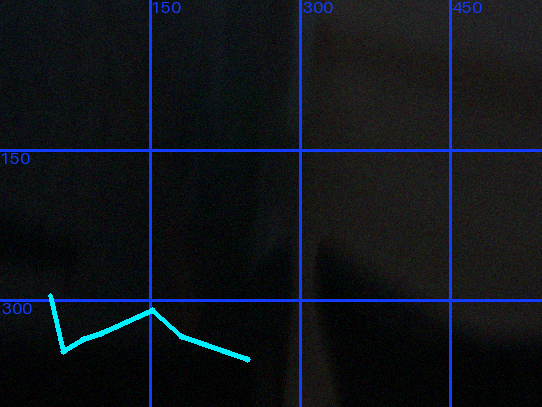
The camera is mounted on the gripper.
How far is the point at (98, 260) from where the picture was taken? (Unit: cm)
Around 13.0 centimetres
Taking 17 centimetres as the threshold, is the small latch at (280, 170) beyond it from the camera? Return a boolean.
False
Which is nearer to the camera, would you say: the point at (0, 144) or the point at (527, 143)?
The point at (527, 143)
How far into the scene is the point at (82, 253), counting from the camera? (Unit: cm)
Around 13.2 centimetres
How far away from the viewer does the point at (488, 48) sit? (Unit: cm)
Around 11.0 centimetres
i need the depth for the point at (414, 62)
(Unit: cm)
Around 12.1 centimetres
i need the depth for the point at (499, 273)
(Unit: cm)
Around 11.1 centimetres
